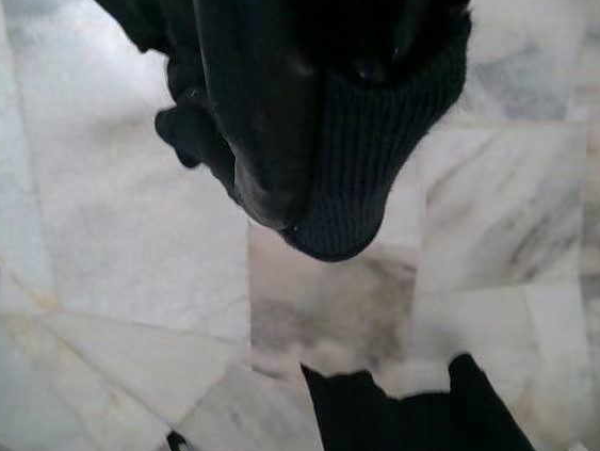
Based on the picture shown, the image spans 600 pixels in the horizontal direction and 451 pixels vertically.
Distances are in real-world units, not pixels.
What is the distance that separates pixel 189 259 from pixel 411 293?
413mm

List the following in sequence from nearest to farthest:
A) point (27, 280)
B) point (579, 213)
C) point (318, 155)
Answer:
point (318, 155) → point (27, 280) → point (579, 213)

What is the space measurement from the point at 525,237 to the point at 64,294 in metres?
0.833

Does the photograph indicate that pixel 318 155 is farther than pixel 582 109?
No

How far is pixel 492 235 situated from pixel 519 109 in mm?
225

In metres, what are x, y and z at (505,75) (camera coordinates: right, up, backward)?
(0.331, 0.242, -0.700)

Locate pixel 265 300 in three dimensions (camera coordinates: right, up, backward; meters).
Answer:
(-0.061, -0.131, -0.764)

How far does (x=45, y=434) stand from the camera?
0.800 metres

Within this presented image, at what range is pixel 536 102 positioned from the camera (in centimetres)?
72.6

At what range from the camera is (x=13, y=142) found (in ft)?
2.047

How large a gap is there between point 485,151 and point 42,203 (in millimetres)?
724

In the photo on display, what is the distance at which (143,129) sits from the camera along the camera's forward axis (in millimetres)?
643

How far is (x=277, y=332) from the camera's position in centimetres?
78.8

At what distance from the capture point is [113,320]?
2.406ft

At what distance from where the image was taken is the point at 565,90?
2.390 ft

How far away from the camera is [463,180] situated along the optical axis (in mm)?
751

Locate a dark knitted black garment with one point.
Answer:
(371,139)

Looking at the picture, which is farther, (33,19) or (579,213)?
(579,213)
